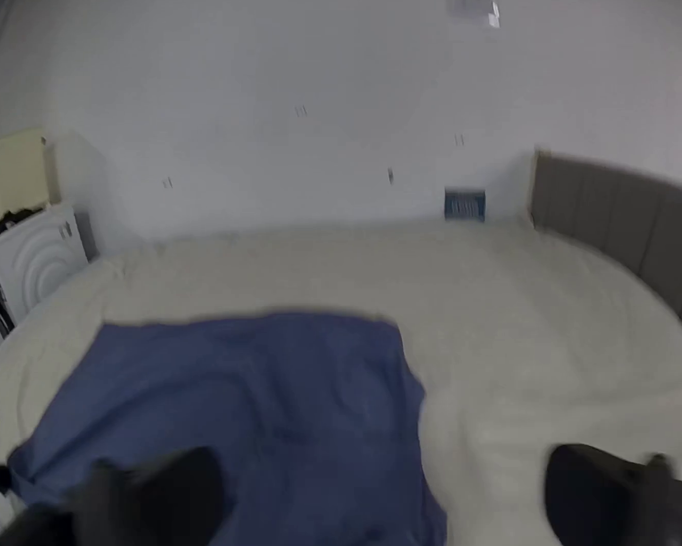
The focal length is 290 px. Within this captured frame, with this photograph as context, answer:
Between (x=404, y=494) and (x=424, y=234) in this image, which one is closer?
(x=404, y=494)

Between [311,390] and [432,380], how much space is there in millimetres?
158

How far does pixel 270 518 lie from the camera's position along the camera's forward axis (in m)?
0.208

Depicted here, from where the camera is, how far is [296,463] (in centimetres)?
26.5

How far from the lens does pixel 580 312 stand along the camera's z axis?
0.418 meters

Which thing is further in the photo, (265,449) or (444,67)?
(444,67)

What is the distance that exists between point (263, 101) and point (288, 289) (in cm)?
84.1

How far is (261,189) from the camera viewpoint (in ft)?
3.810

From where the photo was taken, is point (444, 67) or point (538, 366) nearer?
point (538, 366)

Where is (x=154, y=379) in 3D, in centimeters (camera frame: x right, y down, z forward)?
(-30.3, 15.5, 38.7)

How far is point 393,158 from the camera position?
3.556ft

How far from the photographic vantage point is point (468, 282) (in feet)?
1.895

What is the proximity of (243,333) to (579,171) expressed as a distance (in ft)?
3.337

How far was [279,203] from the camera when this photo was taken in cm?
118.2

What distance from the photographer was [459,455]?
9.61 inches

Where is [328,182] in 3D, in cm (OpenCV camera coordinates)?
(-5.7, -36.1, 113.9)

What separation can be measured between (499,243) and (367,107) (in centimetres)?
70.4

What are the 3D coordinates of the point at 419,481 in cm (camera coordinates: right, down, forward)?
(7.1, 20.3, 22.8)

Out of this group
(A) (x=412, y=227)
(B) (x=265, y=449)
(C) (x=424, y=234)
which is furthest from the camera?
(A) (x=412, y=227)

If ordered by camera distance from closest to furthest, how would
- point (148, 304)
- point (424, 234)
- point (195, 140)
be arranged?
point (148, 304)
point (424, 234)
point (195, 140)

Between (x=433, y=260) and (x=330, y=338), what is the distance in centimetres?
40.3

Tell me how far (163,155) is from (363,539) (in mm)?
1460

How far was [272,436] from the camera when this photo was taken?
29.9 centimetres
